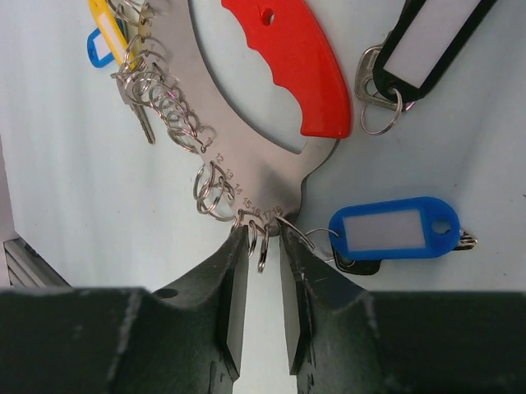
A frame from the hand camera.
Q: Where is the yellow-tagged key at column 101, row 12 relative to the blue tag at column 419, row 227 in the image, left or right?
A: left
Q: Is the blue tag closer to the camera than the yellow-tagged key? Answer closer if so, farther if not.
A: closer
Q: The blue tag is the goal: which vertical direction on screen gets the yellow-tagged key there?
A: down
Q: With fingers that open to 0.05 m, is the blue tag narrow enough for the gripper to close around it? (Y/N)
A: Y
